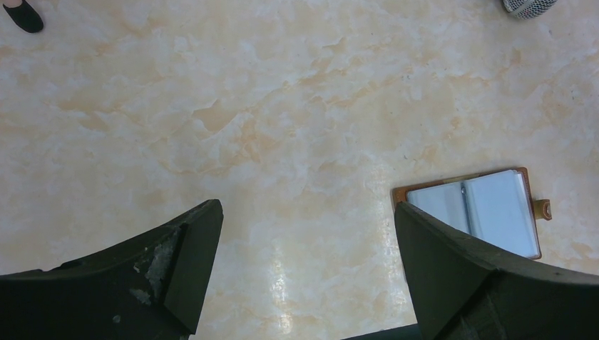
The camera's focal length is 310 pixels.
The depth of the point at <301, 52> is 12.7 inches.
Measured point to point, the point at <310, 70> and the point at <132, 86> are 7.0 inches apart.
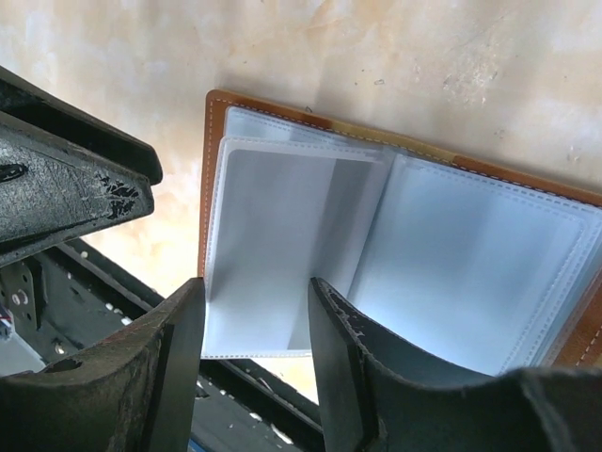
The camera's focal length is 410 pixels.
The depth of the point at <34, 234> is 4.4 inches.
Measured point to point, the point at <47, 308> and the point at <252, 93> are 10.6 inches apart.
